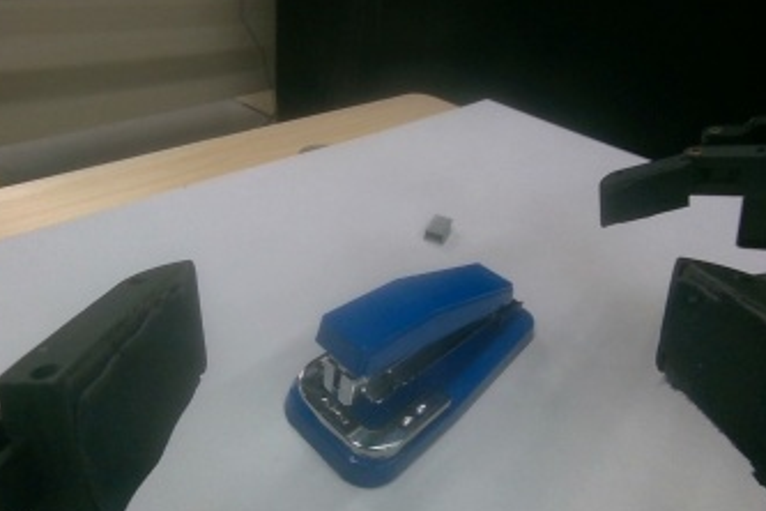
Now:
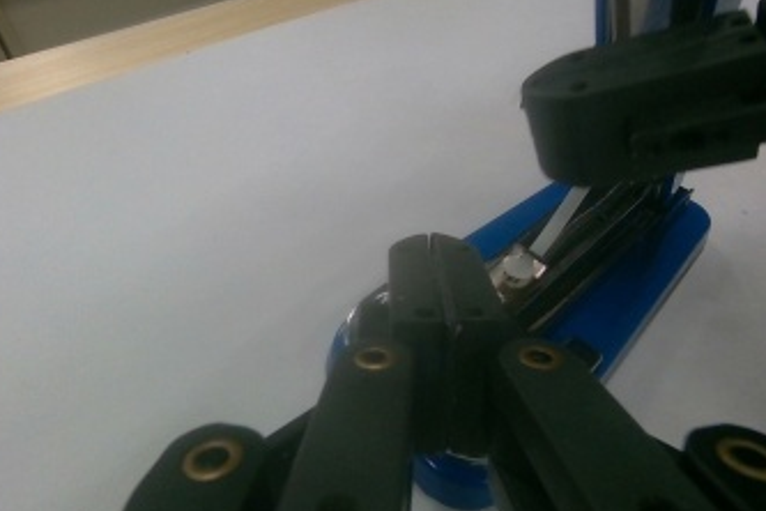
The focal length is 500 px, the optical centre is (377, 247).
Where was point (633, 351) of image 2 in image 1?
[478, 399]
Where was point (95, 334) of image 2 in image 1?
hidden
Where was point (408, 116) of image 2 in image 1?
[345, 243]
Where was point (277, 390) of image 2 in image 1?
[254, 419]
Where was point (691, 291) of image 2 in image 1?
[519, 364]
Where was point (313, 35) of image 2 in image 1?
[279, 178]
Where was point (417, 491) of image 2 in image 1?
[340, 476]
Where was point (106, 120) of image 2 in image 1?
[127, 236]
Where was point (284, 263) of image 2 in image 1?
[258, 341]
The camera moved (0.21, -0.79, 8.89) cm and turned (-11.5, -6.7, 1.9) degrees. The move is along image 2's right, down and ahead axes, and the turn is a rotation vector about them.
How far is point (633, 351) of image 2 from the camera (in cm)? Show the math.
In image 1: (478, 399)
Lens distortion: small
Corrected for the turn = (478, 399) rotated by (11.5, 6.7, -1.9) degrees = (539, 293)
Parallax in x = 539 − 633 = -94 px
Pixels from centre = 539 − 377 = 162 px
Depth = (focal length × move right − pixels from centre × move ahead) / parallax = (500 × 0.21 − 162 × 8.89) / (-94) = (105 − 1440.18) / (-94) = -1335.18 / (-94) = 14.2 cm
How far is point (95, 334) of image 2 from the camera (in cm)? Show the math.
In image 1: hidden, so can't triangulate
Depth by eye ≈ 13.8 cm
